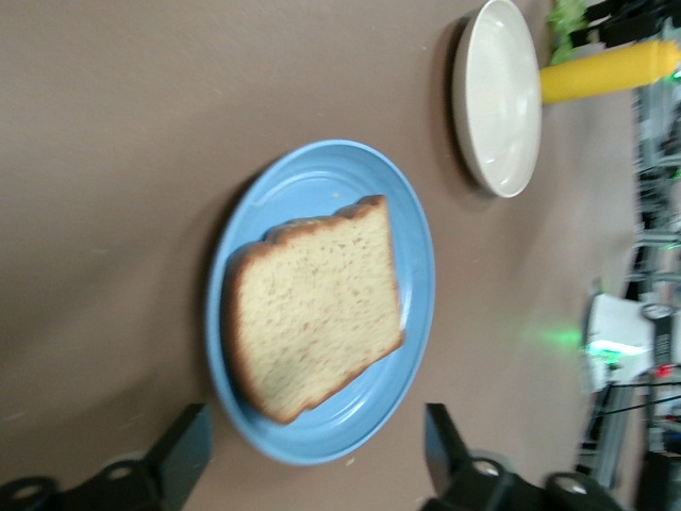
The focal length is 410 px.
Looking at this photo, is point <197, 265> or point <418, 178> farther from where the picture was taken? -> point <418, 178>
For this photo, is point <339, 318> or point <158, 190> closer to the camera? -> point <158, 190>
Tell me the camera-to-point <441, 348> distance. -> ~40.7 cm
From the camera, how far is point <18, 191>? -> ~15.5 cm
